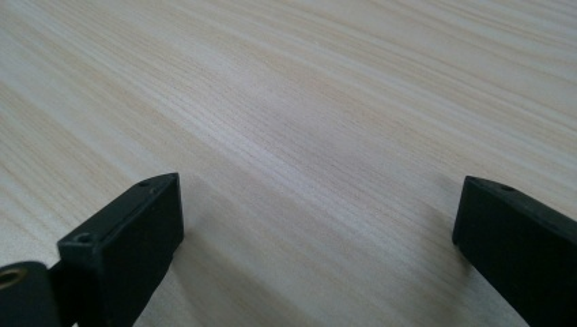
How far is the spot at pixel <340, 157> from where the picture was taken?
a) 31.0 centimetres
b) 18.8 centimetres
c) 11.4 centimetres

c

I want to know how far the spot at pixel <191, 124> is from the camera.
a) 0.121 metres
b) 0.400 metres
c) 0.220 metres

a

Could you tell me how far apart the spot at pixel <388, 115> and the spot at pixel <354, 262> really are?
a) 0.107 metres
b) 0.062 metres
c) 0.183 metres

b

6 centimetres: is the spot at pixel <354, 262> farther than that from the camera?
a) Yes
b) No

a

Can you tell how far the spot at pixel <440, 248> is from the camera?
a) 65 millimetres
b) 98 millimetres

b

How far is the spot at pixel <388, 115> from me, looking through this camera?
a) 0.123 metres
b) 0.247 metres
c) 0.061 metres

a

